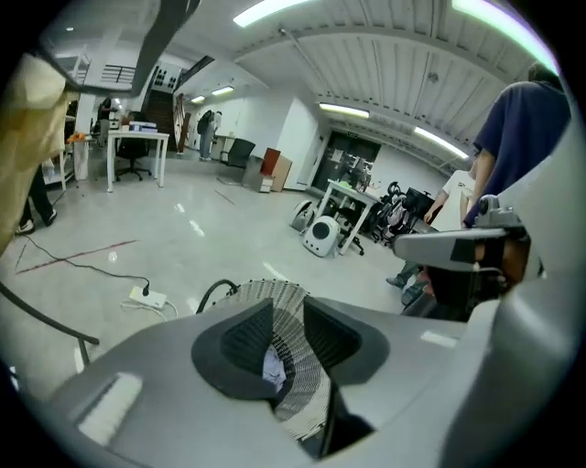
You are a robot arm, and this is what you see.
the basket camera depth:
0.48m
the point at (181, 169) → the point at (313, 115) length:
3.70m
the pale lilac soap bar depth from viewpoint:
can't see any pale lilac soap bar
